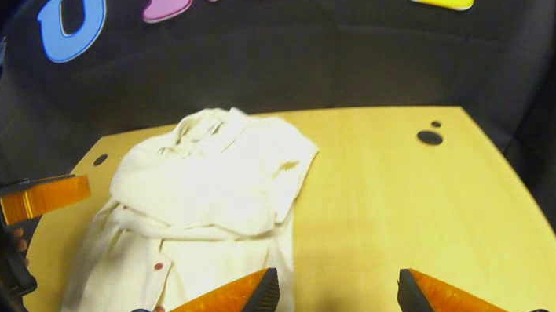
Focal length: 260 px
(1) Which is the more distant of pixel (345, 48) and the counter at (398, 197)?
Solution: That's pixel (345, 48).
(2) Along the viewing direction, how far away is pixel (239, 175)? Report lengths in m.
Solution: The depth is 0.38 m.
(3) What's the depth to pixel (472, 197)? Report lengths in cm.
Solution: I'd estimate 30 cm.
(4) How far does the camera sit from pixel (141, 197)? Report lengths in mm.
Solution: 367 mm or so.
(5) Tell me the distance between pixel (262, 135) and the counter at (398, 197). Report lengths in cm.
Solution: Just about 28 cm.
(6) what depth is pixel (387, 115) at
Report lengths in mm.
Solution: Roughly 530 mm.
